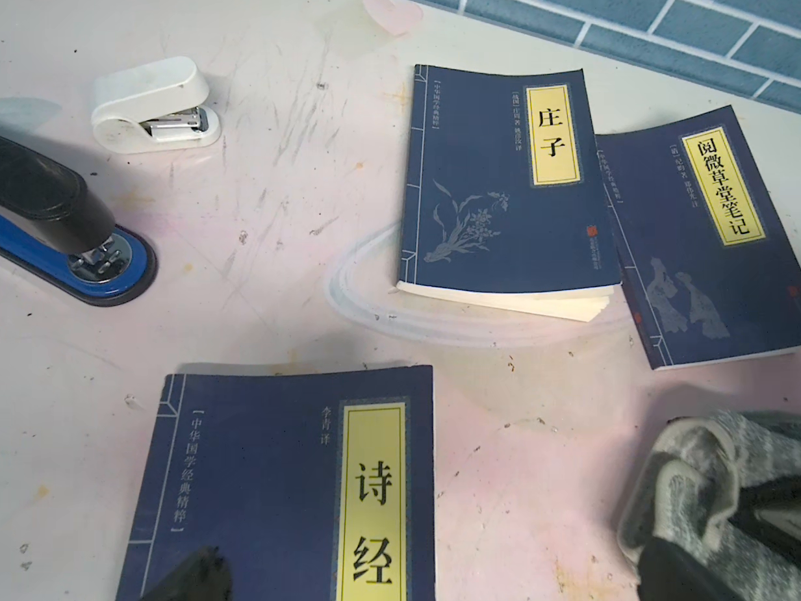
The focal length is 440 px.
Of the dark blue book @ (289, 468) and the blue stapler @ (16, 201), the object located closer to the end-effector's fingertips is the dark blue book.
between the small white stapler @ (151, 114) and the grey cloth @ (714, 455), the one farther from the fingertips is the small white stapler.
